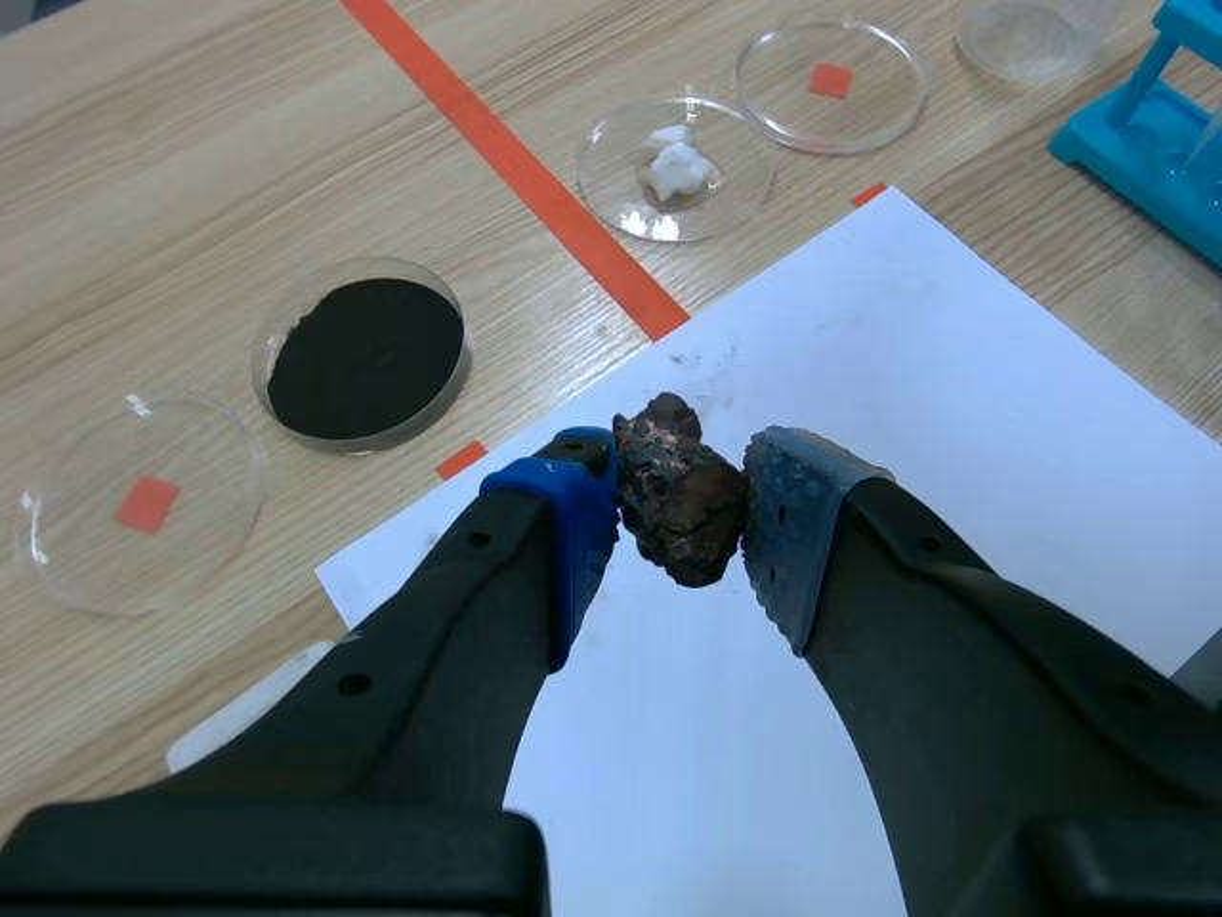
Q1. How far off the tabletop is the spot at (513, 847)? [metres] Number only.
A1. 0.209

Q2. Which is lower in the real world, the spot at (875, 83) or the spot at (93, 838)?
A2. spot at (875, 83)

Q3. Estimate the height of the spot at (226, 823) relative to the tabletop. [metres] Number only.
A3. 0.211

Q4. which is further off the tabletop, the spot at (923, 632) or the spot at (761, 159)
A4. spot at (923, 632)

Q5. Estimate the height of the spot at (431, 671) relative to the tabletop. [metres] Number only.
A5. 0.187

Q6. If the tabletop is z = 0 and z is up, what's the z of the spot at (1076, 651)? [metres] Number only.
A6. 0.187

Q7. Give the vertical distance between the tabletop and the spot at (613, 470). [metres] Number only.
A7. 0.150

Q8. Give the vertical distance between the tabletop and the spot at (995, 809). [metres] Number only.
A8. 0.177

